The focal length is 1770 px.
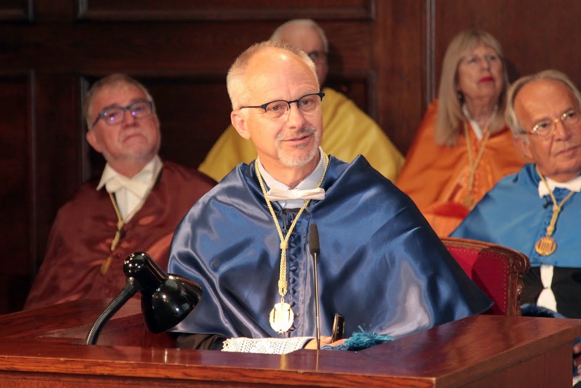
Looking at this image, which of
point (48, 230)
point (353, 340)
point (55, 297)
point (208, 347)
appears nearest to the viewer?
point (353, 340)

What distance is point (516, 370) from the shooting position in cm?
386

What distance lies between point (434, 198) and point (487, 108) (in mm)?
588

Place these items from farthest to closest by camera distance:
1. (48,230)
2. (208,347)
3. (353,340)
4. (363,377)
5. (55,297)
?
1. (48,230)
2. (55,297)
3. (208,347)
4. (353,340)
5. (363,377)

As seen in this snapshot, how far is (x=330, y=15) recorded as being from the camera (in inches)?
429

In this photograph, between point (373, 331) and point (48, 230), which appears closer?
point (373, 331)

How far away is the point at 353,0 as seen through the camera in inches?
428

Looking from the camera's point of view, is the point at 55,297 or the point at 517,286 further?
the point at 55,297

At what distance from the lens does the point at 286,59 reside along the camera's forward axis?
5527mm

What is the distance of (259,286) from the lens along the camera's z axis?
538cm

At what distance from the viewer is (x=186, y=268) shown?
18.1 ft

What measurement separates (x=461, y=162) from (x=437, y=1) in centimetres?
124

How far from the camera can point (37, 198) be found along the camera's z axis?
11.3m

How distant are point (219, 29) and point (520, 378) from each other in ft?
24.3

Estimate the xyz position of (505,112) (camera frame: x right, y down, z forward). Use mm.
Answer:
(1047, -394, 8633)

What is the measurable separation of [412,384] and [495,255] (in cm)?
262

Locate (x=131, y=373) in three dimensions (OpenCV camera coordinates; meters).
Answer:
(-0.33, 0.37, 3.63)

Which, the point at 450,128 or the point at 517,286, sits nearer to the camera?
the point at 517,286

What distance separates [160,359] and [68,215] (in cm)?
526

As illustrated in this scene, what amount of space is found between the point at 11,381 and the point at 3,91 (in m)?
7.68

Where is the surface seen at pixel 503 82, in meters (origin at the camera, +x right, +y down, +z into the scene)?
(1.19, -0.62, 9.89)

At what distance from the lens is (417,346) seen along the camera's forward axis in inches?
149

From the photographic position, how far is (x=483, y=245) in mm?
5953
